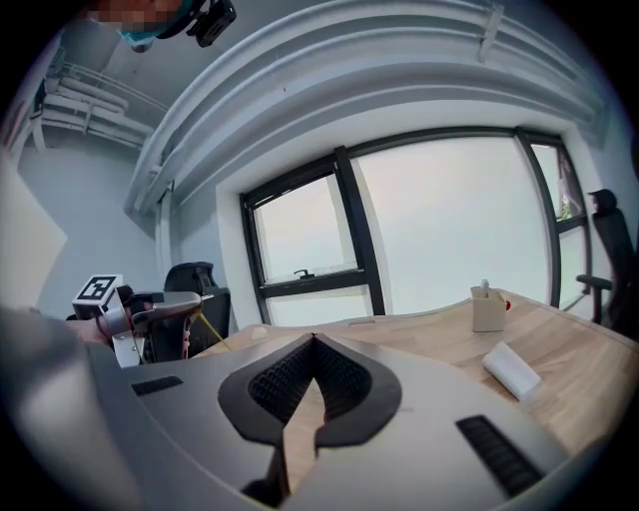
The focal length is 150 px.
Say the depth of the surface at <265, 225>. Answer in cm.
119.8 centimeters.
Quick one: depth of the surface at <192, 226>? Answer in cm.
108.5 centimeters.
Taking depth into account, what's the distance between the surface at <225, 147> and the surface at <269, 205>? Answer in cm.
55.9 centimeters.
